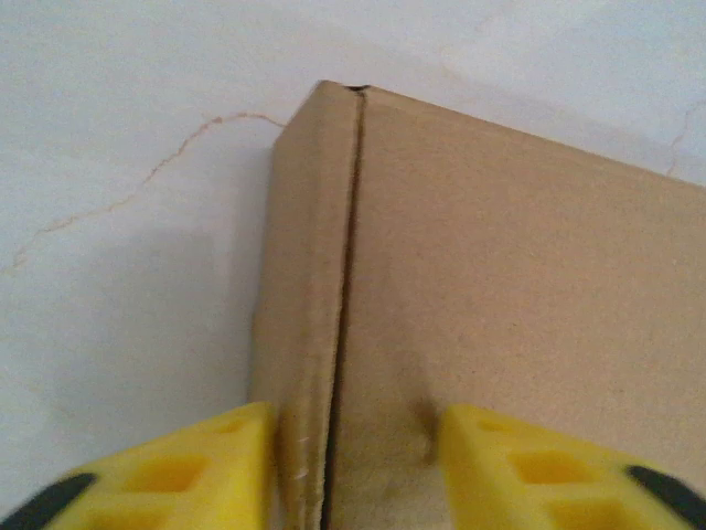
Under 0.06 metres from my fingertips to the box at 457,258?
Yes.
